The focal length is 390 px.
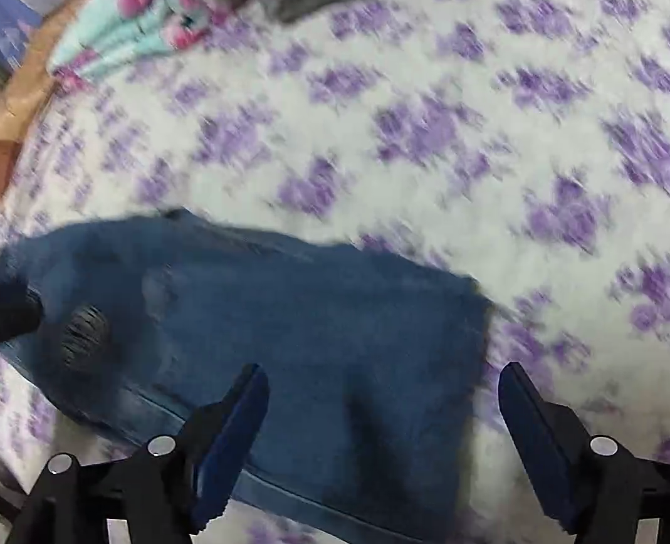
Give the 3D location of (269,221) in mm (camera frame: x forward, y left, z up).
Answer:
(257, 45, 34)

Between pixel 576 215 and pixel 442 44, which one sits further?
pixel 442 44

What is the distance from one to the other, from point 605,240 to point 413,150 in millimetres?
131

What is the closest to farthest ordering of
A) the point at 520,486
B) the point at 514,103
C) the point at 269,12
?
the point at 520,486 < the point at 514,103 < the point at 269,12

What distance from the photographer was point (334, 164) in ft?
0.833

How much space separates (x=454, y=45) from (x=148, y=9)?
0.393 metres

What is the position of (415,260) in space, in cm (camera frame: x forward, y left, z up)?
(21.1, -4.5, 0.6)

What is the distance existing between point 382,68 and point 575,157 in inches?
6.41

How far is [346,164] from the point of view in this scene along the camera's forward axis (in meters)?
0.251

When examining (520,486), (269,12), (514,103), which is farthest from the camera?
(269,12)

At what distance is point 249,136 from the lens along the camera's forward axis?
11.61 inches

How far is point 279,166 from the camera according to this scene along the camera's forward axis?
27.1 cm

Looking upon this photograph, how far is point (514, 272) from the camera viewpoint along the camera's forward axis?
0.188m

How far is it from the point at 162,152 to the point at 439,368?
31.4 cm

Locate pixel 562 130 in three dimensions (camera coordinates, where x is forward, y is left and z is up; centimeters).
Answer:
(20.2, -14.1, 9.1)

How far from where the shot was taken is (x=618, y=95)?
193 mm

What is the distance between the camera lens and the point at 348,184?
0.244 meters

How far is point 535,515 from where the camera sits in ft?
0.470

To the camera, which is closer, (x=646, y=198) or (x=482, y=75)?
(x=646, y=198)

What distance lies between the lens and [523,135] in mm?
211

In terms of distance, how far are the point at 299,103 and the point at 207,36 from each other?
23.3cm

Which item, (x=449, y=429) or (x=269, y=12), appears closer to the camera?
(x=449, y=429)

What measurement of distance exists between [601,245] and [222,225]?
0.800 feet
